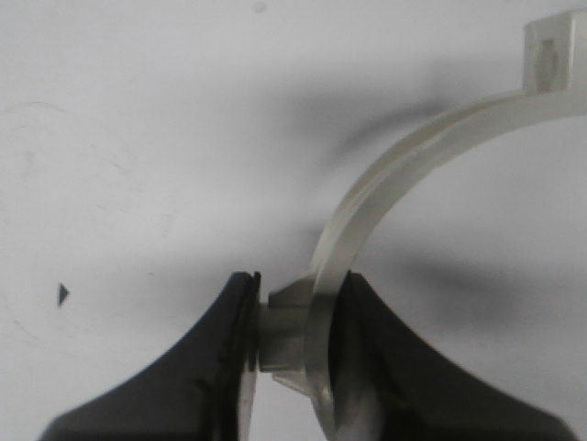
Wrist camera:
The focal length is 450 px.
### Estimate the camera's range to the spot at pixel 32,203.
The spot at pixel 32,203 appears at a camera distance of 18.3 centimetres.

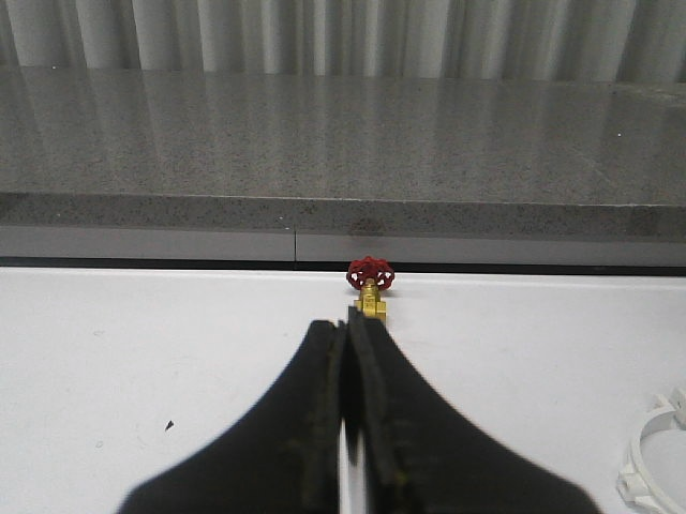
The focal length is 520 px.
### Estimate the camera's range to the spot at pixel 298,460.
The spot at pixel 298,460 appears at a camera distance of 6.7 centimetres.

